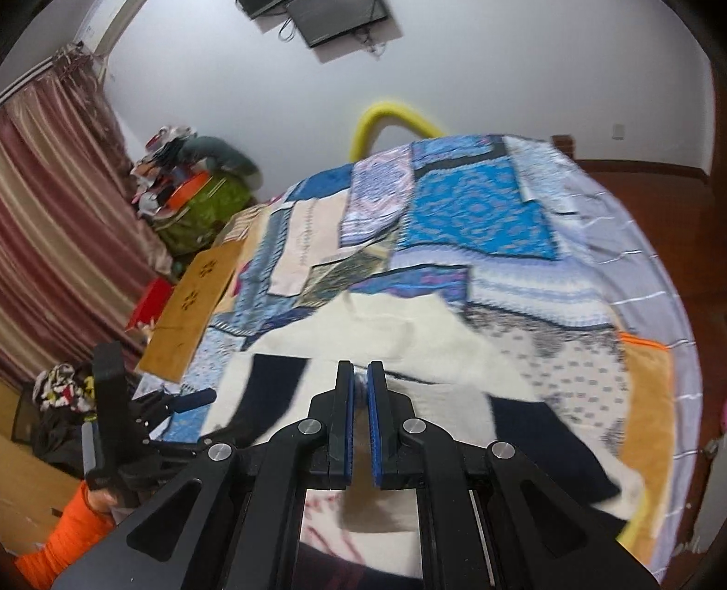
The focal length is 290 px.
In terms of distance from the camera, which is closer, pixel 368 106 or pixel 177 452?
pixel 177 452

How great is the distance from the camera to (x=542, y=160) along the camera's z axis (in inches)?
19.00

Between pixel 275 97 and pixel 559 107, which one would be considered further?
pixel 275 97

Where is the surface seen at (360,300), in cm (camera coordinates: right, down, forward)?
(-0.4, 0.7, 36.8)

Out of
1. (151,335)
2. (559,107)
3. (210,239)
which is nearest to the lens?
(151,335)

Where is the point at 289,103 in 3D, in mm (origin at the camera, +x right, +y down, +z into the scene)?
(-382, -1016, 1227)

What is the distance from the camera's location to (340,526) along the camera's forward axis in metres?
0.18

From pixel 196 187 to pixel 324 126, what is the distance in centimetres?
79.9

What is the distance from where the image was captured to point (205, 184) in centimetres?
140.6

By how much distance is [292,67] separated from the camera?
3.464 ft

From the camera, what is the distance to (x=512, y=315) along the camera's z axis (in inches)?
11.97

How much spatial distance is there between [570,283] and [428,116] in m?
1.21

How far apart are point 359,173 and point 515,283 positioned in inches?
19.52

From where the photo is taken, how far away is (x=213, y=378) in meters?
0.48

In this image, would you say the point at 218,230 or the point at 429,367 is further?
the point at 218,230

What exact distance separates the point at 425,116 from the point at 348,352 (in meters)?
1.31

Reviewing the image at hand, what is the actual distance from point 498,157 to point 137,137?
238.9cm

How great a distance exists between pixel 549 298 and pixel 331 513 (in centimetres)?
35.5

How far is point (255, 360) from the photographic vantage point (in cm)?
37.2

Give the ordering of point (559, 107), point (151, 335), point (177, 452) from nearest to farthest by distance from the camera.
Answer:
point (177, 452), point (151, 335), point (559, 107)

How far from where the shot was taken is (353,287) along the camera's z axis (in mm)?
445

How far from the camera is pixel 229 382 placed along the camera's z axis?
368 mm

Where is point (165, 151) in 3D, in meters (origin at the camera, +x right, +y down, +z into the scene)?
(-1.146, -0.850, 1.217)
